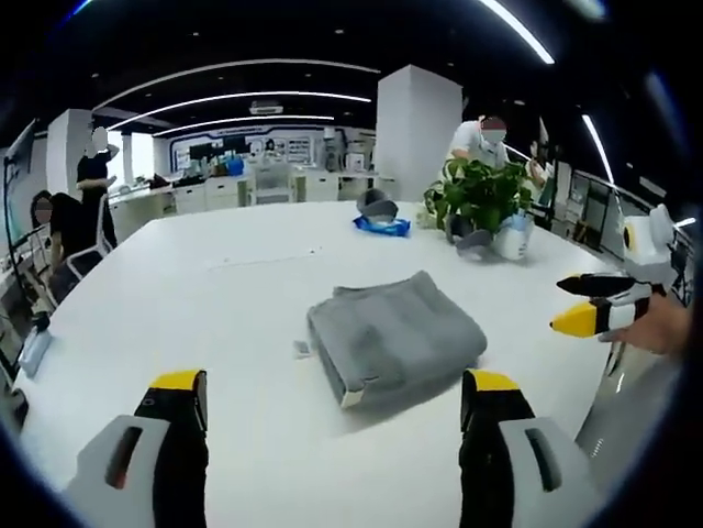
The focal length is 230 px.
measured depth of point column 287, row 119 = 521.7 centimetres
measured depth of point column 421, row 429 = 17.6 centimetres
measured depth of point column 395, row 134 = 301.7 centimetres
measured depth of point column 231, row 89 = 338.8 centimetres
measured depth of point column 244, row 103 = 458.0 centimetres
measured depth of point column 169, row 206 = 254.9 centimetres
